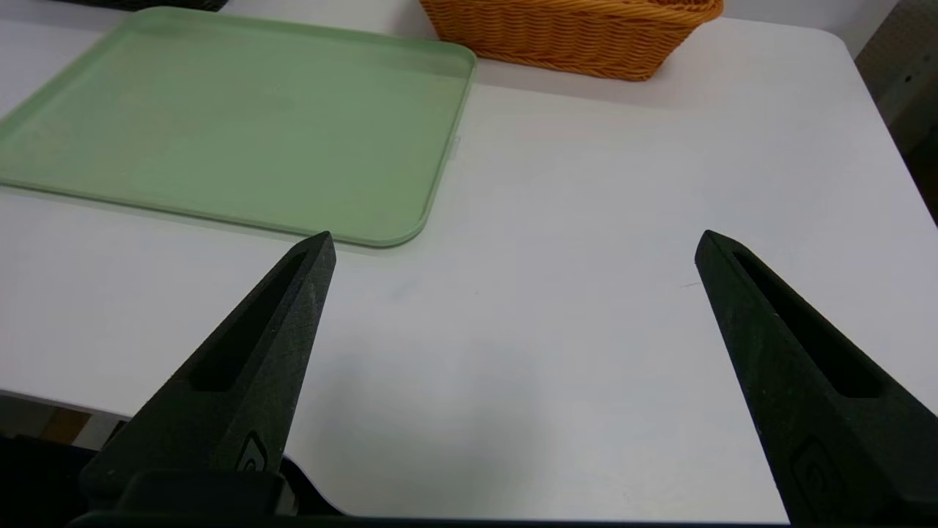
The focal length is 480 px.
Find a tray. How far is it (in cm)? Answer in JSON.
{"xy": [220, 125], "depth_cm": 42.3}
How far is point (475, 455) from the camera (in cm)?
26.9
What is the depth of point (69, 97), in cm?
43.8
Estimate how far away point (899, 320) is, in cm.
32.8
